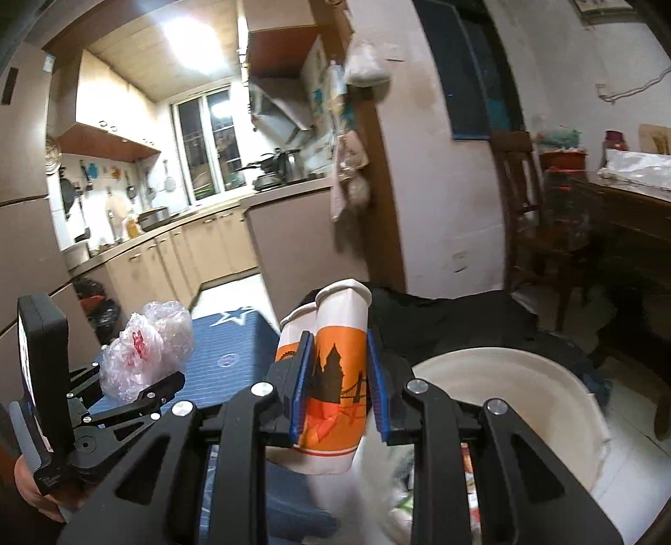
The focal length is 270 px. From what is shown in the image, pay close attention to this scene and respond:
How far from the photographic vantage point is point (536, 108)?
106.9cm

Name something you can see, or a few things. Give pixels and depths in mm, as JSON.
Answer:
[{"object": "orange paper cup", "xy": [332, 378], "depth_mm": 100}]

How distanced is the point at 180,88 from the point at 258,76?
5.344 feet

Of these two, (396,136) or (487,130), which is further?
(487,130)

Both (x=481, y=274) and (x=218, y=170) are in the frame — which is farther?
(x=218, y=170)

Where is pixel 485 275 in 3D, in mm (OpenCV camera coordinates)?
(787, 16, 1233)

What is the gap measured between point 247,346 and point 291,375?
0.456 meters

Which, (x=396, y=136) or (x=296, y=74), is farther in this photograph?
(x=296, y=74)

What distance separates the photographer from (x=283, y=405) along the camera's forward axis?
0.242 feet

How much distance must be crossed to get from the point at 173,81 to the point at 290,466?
127.09 inches

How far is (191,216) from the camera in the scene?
7.764 ft

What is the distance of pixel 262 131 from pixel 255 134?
3.62 inches

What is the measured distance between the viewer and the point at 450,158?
99.1cm

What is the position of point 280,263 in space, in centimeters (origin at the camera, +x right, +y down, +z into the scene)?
(-25.9, -4.3, 121.9)

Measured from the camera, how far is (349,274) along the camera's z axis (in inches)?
52.26

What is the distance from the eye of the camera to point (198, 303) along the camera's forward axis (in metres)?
2.264

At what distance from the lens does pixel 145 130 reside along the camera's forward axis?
6.142ft

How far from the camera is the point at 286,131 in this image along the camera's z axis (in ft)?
6.375
